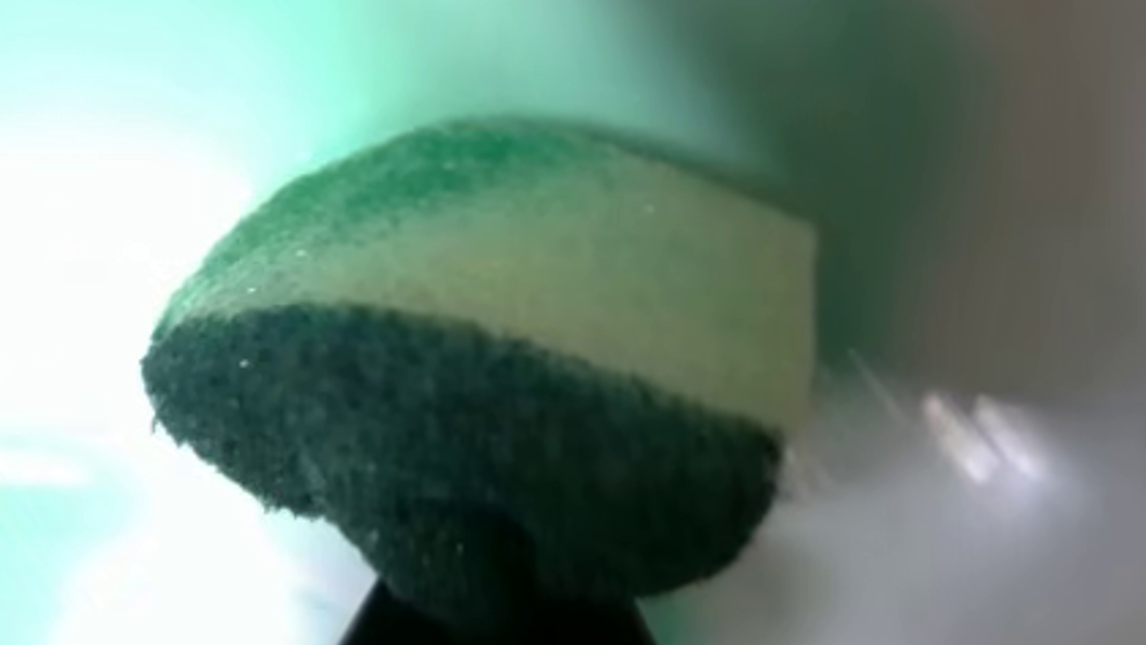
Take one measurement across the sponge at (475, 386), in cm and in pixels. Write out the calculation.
Real size ≈ 4.2 cm
Edges: (390, 586), (585, 134)
Size in pixels = √((585 − 390)² + (586 − 134)²) = 492 px
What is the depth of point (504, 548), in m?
0.070
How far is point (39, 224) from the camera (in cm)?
7.8
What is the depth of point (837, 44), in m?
0.081
